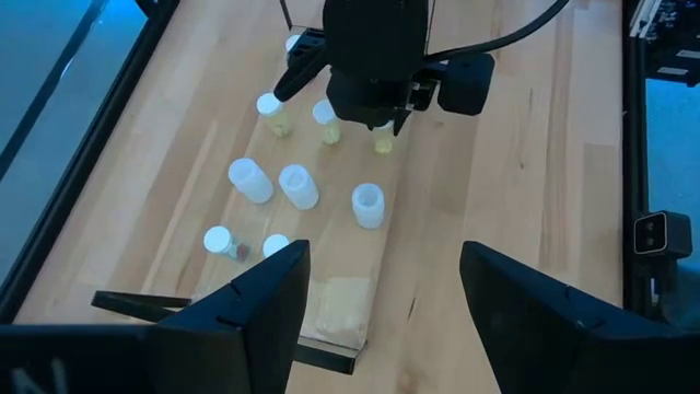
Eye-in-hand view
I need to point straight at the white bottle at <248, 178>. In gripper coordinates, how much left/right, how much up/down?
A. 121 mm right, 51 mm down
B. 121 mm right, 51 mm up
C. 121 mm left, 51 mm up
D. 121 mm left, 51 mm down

D.

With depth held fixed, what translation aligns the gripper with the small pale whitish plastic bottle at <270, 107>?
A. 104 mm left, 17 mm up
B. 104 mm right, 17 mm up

A.

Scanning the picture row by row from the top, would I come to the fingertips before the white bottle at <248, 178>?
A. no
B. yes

A.

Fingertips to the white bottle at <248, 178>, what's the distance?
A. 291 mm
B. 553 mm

A.

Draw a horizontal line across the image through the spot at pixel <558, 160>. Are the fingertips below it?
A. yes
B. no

A.

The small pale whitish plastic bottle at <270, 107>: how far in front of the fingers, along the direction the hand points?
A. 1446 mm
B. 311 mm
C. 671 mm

B.

